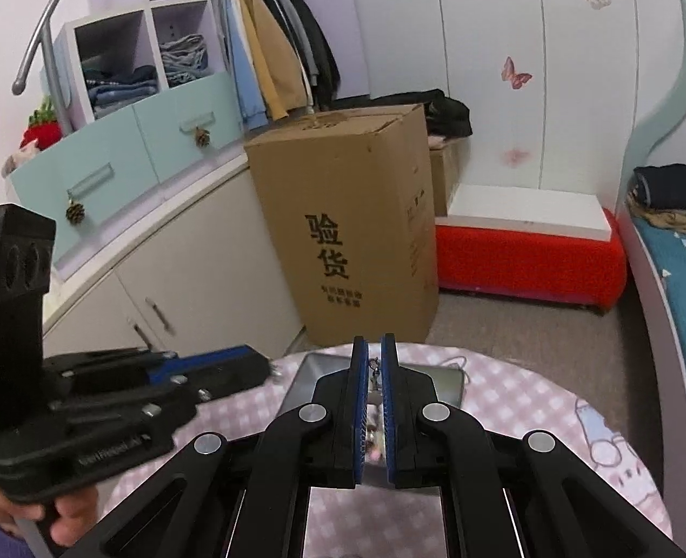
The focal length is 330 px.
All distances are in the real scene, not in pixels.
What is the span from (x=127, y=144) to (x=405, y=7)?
113.7cm

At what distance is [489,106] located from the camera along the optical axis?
3.727ft

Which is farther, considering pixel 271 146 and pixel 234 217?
pixel 234 217

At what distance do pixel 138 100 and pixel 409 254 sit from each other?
34.52 inches

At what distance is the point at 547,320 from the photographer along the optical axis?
116.5cm

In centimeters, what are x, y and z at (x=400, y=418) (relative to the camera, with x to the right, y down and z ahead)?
(1.4, 3.6, 7.9)

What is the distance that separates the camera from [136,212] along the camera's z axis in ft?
2.497

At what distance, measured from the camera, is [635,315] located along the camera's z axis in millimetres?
1020

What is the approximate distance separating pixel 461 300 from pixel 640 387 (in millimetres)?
853

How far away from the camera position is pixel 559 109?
996 mm

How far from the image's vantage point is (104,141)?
611 mm

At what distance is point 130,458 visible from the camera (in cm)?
8.1

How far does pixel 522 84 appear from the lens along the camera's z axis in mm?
1012

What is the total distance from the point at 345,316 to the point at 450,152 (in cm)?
72.2

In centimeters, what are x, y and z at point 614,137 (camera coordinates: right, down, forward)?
(108.8, -57.3, 92.8)

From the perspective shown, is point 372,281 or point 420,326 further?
point 420,326

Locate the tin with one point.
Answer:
[319, 368]

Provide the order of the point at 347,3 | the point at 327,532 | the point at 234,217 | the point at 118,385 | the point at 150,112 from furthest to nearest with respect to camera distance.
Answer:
the point at 347,3, the point at 234,217, the point at 150,112, the point at 327,532, the point at 118,385
